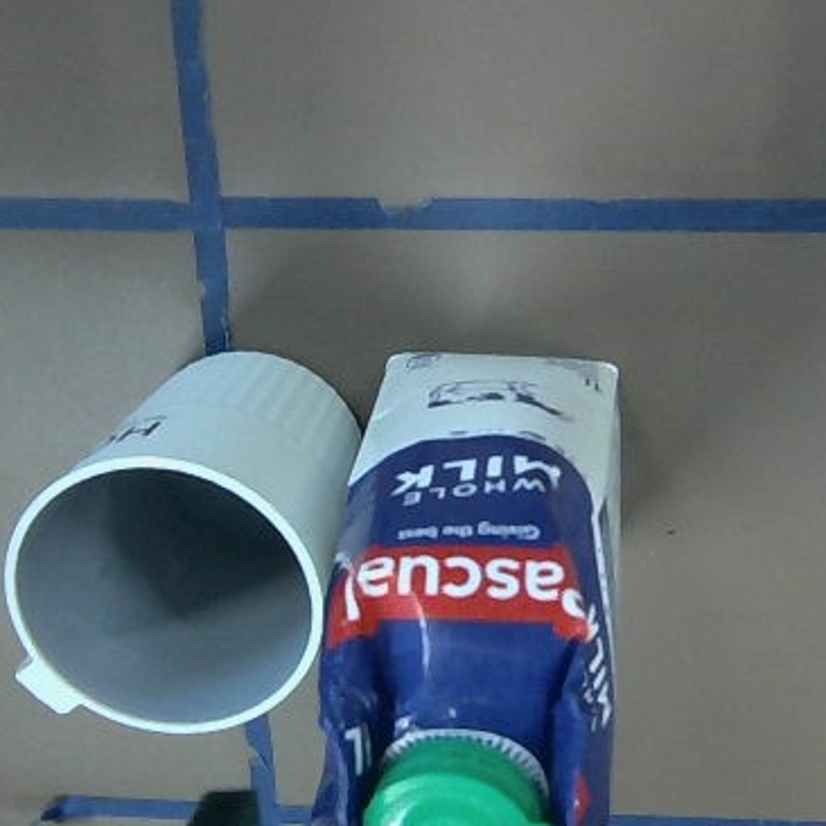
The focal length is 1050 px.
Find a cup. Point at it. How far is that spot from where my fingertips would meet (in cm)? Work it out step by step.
Where the fingertips would meet: at (573, 806), depth ≈ 16.0 cm
Cup: at (168, 569), depth ≈ 34.6 cm
Forward = object depth - fingertip depth = 34.6 - 16.0 = 18.6 cm
Right of the fingertips ≈ -12.0 cm
Down from the fingertips ≈ -1.1 cm
Straight-line distance = √(forward² + right² + down²) = √(18.6² + (-12.0)² + (-1.1)²) = 22.2 cm
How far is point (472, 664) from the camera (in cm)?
18.2
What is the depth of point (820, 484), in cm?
35.4
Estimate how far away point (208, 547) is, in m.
0.362
